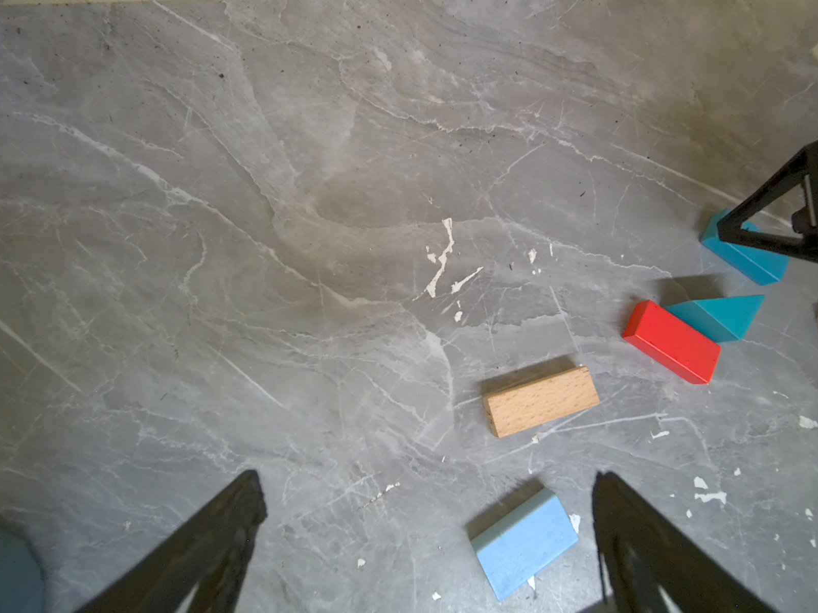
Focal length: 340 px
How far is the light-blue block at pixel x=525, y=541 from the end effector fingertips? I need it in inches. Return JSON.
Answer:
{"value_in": 6}
